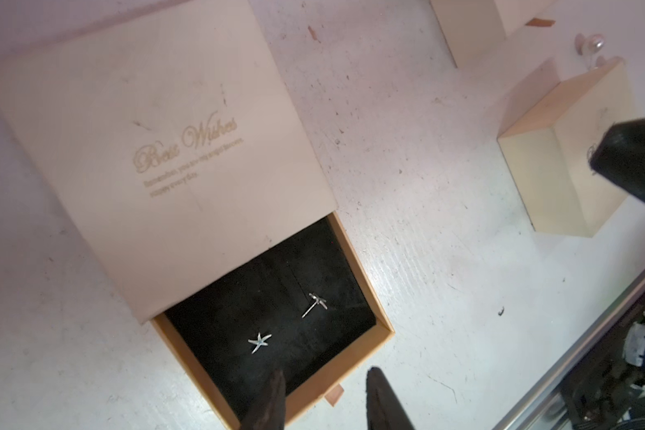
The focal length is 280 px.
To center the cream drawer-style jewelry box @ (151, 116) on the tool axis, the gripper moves 2.4in to the left and 3.0in up.
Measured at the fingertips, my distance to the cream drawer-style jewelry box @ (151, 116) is 4.3in.
